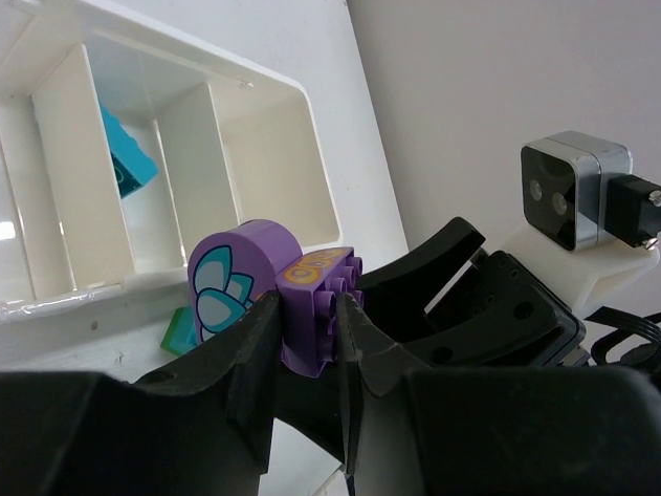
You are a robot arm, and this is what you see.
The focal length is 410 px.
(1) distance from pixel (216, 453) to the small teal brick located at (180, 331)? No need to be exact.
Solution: roughly 239 millimetres
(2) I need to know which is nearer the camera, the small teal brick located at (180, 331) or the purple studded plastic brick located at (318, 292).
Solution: That would be the purple studded plastic brick.
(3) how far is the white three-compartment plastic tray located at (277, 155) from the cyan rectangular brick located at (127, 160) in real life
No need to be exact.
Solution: Estimated: 136 millimetres.
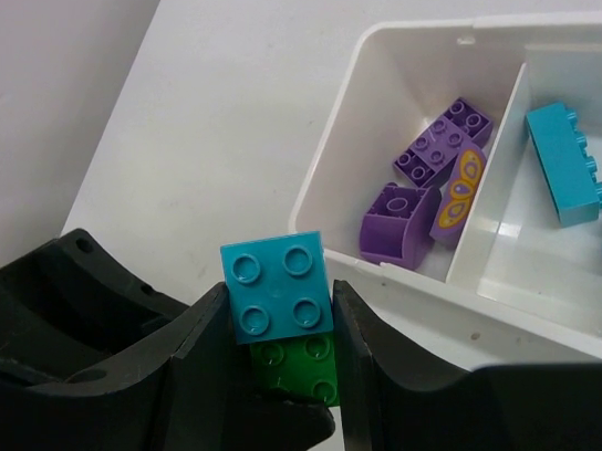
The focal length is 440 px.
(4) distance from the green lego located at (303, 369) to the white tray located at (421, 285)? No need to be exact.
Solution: roughly 84 millimetres
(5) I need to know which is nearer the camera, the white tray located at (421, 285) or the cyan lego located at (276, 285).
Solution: That would be the cyan lego.
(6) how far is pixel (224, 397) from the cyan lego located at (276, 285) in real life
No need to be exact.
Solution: Estimated: 35 millimetres.
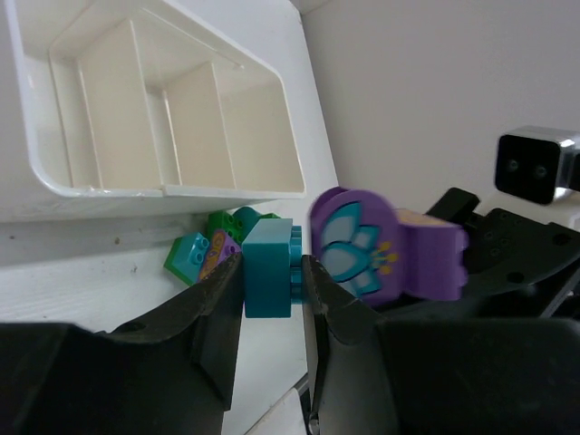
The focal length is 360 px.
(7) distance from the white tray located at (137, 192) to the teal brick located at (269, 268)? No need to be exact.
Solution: roughly 96 millimetres
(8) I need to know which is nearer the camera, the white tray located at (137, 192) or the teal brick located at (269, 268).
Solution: That would be the teal brick.
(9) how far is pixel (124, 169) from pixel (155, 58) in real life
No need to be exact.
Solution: Estimated: 108 millimetres.
